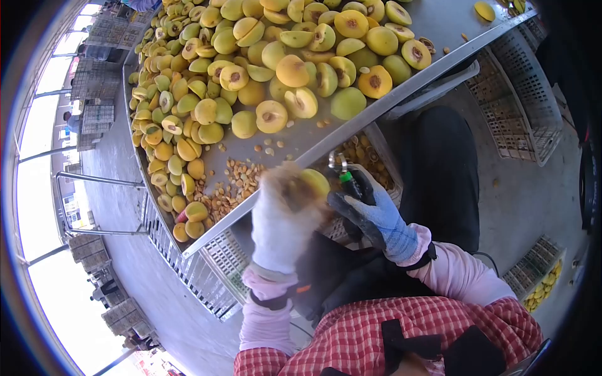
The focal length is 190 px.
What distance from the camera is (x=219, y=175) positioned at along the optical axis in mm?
439

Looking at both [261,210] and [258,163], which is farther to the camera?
[258,163]

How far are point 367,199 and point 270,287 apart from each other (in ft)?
0.584

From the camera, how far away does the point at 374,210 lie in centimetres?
22.0

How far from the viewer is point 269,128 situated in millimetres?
349

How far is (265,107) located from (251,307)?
34.4 centimetres

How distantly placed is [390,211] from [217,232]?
361 mm

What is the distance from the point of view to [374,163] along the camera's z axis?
686 mm

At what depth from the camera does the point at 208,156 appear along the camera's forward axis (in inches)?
17.36

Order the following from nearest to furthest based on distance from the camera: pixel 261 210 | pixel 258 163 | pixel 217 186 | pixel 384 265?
pixel 261 210 < pixel 384 265 < pixel 258 163 < pixel 217 186

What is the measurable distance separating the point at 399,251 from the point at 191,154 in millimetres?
479

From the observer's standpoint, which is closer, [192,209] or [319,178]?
[319,178]

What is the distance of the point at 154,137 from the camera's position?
0.386 meters

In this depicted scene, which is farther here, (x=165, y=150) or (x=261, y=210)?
(x=165, y=150)

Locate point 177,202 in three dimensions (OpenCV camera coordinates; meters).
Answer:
(-0.372, 0.048, 0.490)

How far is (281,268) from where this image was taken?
0.788 feet

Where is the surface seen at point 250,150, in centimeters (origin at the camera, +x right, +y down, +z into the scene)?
(-10.9, -7.6, 39.8)

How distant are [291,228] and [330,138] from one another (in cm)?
14.9

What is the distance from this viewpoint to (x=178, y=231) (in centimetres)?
47.4

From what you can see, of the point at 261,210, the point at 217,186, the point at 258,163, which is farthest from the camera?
the point at 217,186

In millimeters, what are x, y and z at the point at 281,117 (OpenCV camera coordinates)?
(-38, -125, 335)

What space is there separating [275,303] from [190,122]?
1.380 feet

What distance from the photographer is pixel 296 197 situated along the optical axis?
27.7cm
